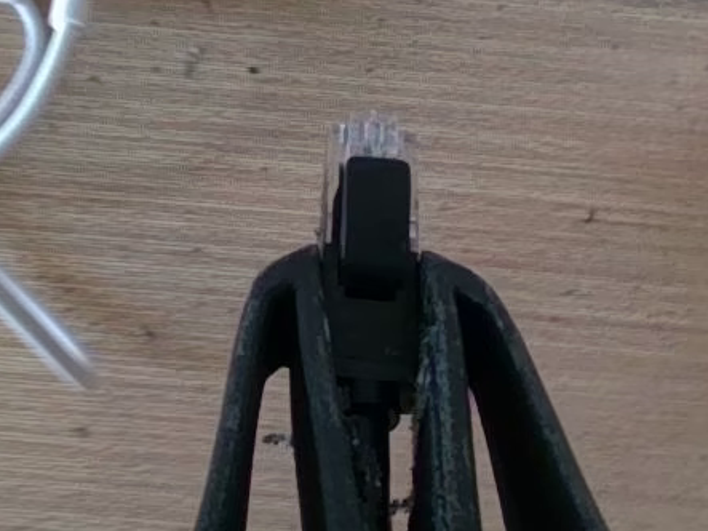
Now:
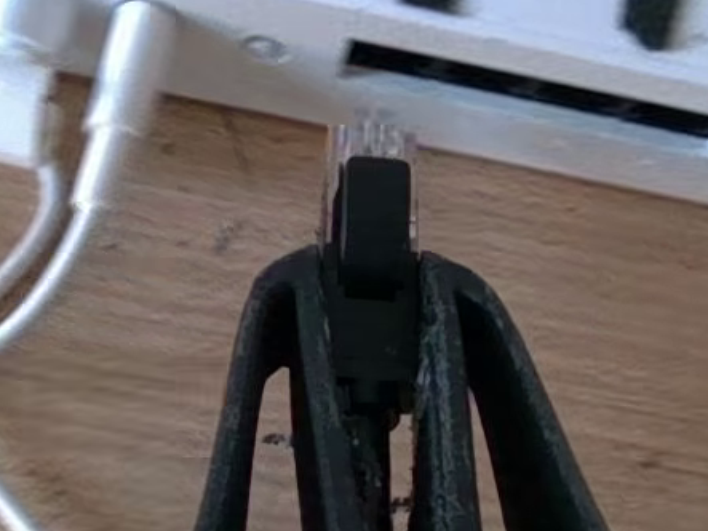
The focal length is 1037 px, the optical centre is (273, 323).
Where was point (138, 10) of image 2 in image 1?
out of view
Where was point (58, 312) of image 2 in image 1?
[52, 138]
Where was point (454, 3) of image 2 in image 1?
out of view
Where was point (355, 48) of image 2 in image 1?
out of view
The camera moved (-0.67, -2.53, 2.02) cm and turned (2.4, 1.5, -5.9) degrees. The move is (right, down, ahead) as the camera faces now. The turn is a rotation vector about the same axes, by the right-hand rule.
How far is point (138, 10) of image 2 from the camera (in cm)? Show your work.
In image 1: out of view, so can't triangulate
Depth by eye ≈ 13.4 cm
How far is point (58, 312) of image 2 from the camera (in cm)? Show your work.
In image 1: (52, 138)
Lens distortion: small
Corrected for the turn = (52, 138) rotated by (-2.4, -1.5, 5.9) degrees = (43, 158)
Shift in y = 158 − 312 = -154 px
Pixels from centre = 158 − 323 = -165 px
Depth = (focal length × move down − pixels from centre × move ahead) / shift = (1037 × (-2.53) − (-165) × 2.02) / (-154) = (-2623.61 − (-333.3)) / (-154) = -2290.31 / (-154) = 14.9 cm
